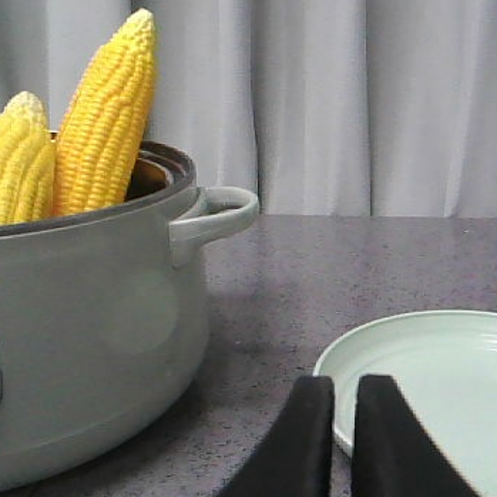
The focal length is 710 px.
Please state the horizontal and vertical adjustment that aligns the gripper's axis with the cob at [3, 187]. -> 17.2 centimeters to the left, 2.8 centimeters down
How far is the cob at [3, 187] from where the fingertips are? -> about 30.4 centimeters
